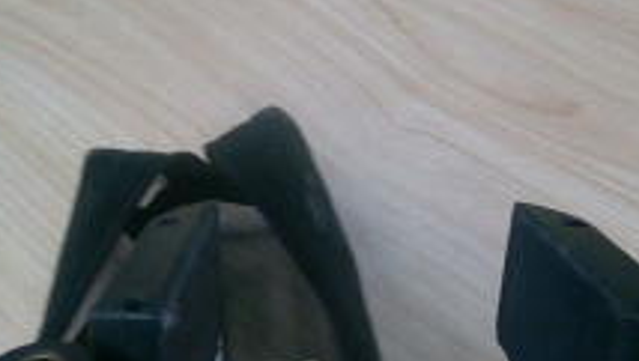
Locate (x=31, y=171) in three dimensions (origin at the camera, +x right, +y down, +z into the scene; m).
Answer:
(-0.117, -0.004, 0.261)

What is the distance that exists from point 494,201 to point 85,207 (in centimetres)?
13.9

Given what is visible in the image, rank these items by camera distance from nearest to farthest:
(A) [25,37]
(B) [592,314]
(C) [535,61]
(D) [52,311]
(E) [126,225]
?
(B) [592,314], (D) [52,311], (E) [126,225], (C) [535,61], (A) [25,37]

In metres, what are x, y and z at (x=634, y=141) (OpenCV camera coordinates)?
(0.114, -0.014, 0.241)

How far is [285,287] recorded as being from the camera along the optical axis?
0.222m

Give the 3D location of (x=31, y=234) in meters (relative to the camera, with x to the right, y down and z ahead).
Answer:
(-0.111, 0.021, 0.245)

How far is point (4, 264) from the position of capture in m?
0.239

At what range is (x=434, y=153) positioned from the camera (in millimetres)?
246

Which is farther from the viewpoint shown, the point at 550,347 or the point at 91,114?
the point at 91,114

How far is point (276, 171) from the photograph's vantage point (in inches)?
6.68

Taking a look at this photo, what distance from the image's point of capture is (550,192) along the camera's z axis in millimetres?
233

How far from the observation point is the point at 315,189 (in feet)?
0.563

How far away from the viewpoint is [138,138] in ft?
0.866

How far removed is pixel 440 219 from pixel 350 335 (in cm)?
10.1

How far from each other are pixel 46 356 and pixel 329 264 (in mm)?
88

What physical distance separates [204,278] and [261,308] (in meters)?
0.130

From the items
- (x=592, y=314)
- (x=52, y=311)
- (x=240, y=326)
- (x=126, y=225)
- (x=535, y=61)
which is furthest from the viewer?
(x=535, y=61)

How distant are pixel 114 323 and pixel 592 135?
0.706ft

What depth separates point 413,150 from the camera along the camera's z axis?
248 millimetres

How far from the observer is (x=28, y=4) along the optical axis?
0.315m

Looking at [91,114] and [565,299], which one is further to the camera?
[91,114]

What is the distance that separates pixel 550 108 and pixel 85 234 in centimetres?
17.7

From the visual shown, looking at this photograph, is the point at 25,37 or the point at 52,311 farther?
the point at 25,37
